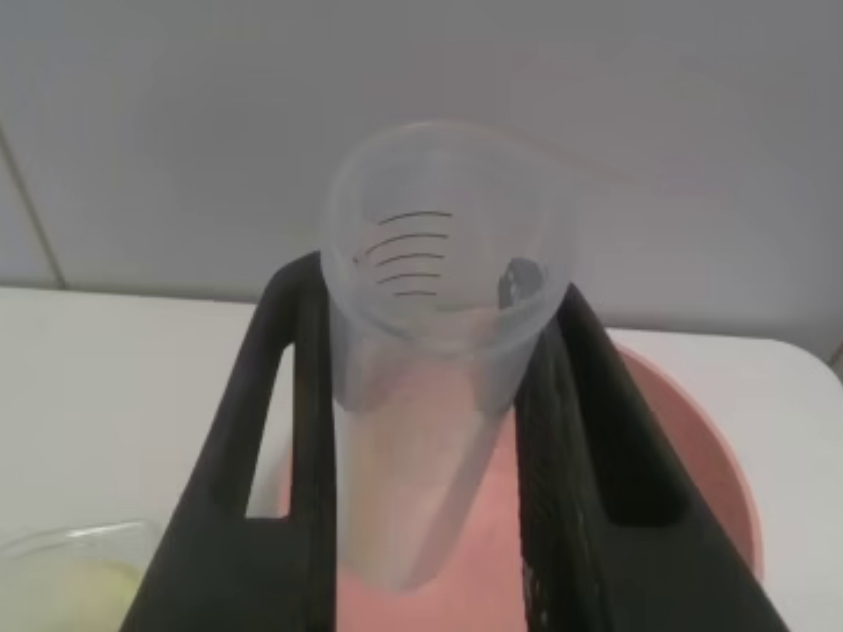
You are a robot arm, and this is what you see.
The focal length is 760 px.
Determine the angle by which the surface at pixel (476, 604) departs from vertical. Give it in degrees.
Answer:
87
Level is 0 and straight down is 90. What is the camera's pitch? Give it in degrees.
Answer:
50
